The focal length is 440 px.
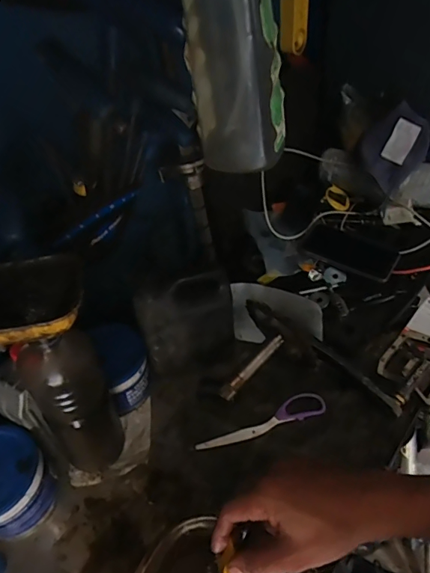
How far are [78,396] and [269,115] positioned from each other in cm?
34.6

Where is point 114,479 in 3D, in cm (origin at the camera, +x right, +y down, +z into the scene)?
(-13.1, 25.5, 58.9)

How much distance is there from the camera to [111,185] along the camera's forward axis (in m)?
0.489

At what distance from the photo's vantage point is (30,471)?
0.513m

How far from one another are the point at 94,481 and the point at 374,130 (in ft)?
2.433

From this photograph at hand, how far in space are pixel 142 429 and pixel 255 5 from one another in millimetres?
543

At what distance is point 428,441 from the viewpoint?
1.034m

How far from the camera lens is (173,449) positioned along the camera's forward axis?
23.70 inches

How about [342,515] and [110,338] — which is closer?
[342,515]

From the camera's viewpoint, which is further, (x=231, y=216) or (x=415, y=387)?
(x=231, y=216)

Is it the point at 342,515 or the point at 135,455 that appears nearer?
the point at 342,515

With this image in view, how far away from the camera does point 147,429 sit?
62.5 centimetres

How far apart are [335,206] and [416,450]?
0.641 m

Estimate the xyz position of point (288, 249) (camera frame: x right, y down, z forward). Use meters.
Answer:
(0.127, -0.064, 0.752)

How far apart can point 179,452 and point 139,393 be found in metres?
0.098

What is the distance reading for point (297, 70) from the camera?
76.8 centimetres

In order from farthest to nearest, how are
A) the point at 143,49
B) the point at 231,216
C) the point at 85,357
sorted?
the point at 231,216 → the point at 85,357 → the point at 143,49

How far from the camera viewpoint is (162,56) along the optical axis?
38.2 cm

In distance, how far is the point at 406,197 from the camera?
2.519 ft

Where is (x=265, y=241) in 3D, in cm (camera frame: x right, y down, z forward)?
(8.6, -7.6, 74.2)

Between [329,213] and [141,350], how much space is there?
1.390ft

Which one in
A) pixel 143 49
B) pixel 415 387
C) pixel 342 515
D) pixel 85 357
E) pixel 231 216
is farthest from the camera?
pixel 231 216

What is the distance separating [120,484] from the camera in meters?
0.588
